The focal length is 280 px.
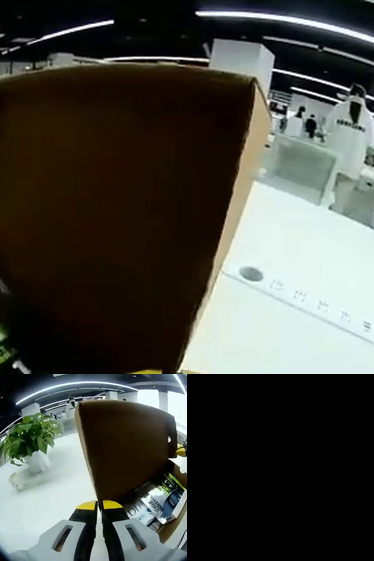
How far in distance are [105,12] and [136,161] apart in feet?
17.679

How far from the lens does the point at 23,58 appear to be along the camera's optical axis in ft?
18.585

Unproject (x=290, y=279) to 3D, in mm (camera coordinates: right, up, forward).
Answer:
(174, -147, 424)

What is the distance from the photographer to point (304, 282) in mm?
423

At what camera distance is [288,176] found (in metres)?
1.775

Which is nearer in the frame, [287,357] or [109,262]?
[109,262]

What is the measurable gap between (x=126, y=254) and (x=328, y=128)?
9.107ft

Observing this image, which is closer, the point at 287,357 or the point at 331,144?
the point at 287,357

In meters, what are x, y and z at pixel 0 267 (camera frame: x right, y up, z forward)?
(-0.179, -0.070, 0.217)

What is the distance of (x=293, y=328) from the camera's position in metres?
0.311

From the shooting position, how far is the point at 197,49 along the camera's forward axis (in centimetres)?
563.5

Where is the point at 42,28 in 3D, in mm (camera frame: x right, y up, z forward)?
(-2881, 3550, 4674)

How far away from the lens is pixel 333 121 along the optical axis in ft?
7.826

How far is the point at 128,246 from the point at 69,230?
5.2 centimetres

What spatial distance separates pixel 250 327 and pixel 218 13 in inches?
177.43

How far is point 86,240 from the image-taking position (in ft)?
0.540

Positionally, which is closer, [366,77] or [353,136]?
[353,136]

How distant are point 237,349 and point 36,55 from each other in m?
7.500

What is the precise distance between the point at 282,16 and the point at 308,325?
4.157 metres

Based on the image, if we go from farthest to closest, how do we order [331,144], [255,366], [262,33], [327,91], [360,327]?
1. [327,91]
2. [262,33]
3. [331,144]
4. [360,327]
5. [255,366]

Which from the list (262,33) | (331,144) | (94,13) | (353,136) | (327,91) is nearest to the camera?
(353,136)

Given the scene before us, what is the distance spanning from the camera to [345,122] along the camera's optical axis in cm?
226.4

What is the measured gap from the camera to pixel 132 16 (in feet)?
14.278
